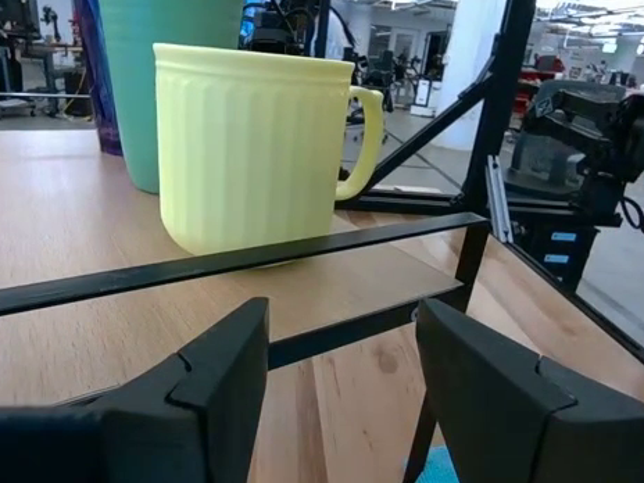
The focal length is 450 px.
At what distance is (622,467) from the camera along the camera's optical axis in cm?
4.8

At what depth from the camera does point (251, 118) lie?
0.525ft

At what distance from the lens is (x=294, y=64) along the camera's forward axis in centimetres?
15.4

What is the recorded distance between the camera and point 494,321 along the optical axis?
18.90 inches

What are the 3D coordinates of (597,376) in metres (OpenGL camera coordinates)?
(0.247, -0.121, -0.406)

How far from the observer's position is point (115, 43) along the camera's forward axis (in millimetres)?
244

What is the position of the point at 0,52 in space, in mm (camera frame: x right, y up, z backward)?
(-3370, 1987, -4566)

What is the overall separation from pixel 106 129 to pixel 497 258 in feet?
1.714

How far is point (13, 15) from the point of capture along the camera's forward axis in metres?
4.502

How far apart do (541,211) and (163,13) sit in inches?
30.30

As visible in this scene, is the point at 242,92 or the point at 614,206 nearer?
the point at 242,92

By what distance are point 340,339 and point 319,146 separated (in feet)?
0.240

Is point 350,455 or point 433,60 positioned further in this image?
point 433,60

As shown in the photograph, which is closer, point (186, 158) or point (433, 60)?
point (186, 158)

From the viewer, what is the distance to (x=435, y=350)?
0.094m

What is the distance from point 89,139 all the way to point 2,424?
1.405 ft

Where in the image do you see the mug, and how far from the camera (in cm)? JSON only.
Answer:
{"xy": [258, 142], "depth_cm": 16.4}

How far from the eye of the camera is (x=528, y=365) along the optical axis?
72 millimetres
